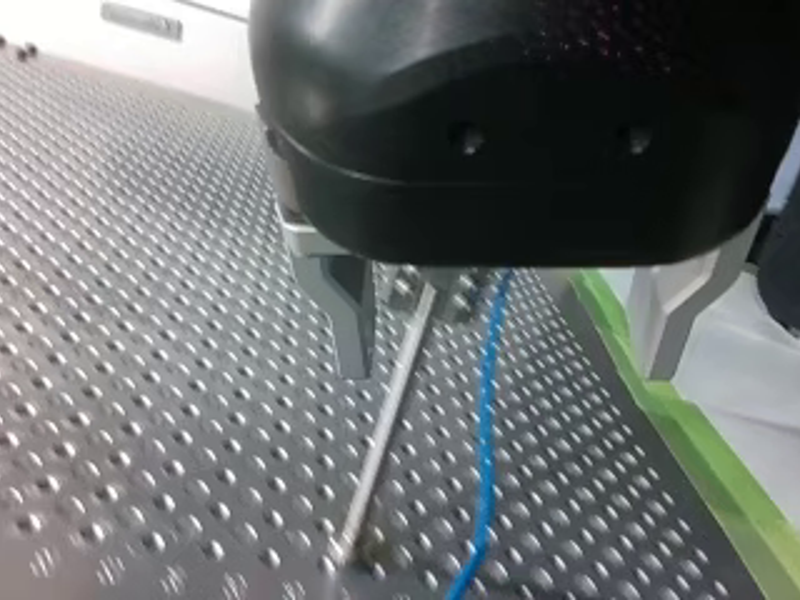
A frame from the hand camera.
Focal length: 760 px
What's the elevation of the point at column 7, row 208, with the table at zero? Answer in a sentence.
Its height is 0.0 centimeters.

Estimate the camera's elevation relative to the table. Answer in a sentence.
The camera is at 20.3 centimeters.

